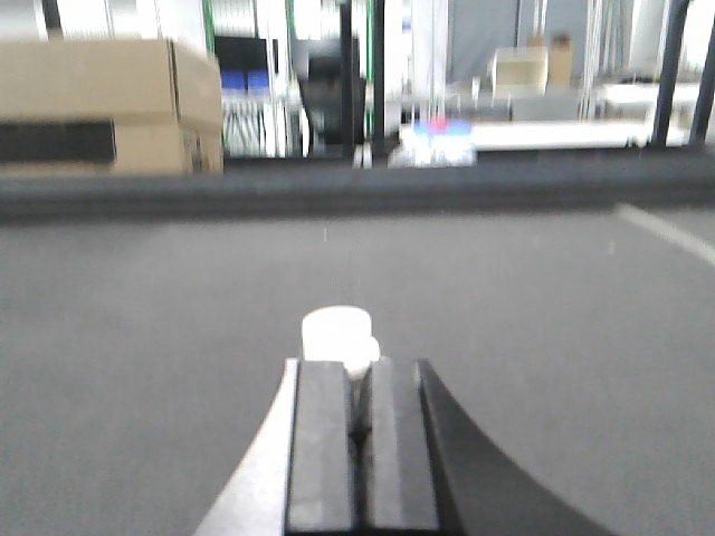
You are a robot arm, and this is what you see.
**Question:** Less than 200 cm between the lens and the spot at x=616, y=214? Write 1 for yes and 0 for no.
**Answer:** 1

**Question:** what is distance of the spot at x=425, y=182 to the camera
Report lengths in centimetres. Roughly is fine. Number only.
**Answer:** 93

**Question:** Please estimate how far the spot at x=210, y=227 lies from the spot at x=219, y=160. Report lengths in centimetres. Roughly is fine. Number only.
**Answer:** 28

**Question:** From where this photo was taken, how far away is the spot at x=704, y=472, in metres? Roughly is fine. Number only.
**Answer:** 0.34

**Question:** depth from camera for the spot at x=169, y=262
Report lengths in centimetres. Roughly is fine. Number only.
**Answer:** 73

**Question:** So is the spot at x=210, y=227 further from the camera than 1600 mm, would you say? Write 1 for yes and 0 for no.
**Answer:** 0

